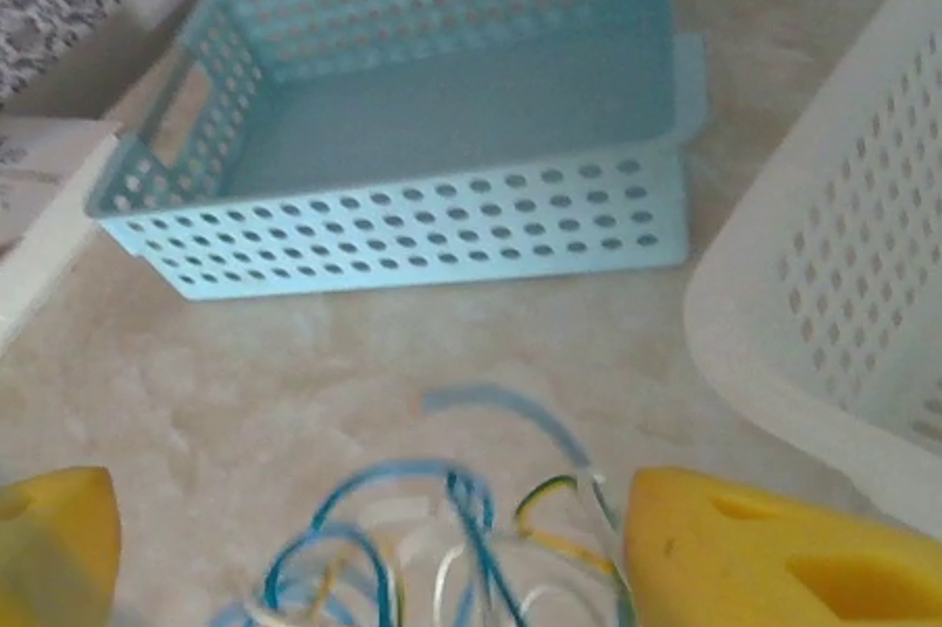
sideways move needed to align with the white basket near column 861, row 305? (in centimetres) Positive means right.
16.0
Would the hand remain short of the light blue basket near column 463, row 103 following a 91 centimeters forward move along its axis?
nope
Compared with the jaws, is the light blue basket near column 463, row 103 on the left or the right?
right
